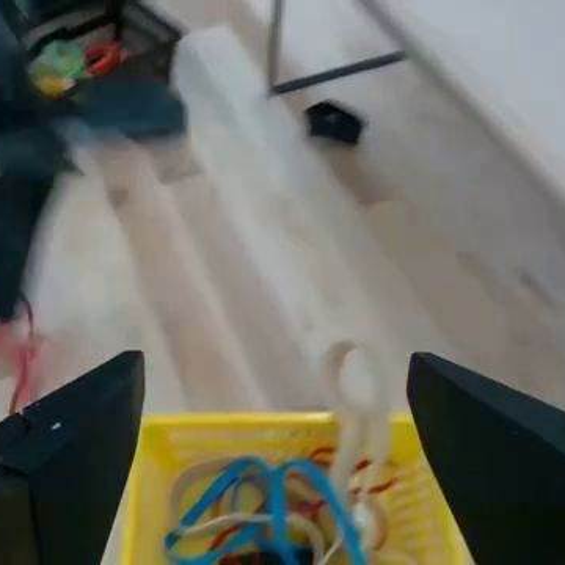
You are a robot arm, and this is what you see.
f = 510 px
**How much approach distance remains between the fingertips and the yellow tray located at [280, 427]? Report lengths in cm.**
12.1

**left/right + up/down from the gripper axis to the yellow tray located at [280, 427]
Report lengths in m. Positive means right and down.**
[0.015, 0.104]

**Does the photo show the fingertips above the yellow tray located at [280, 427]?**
yes

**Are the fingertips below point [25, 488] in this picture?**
no

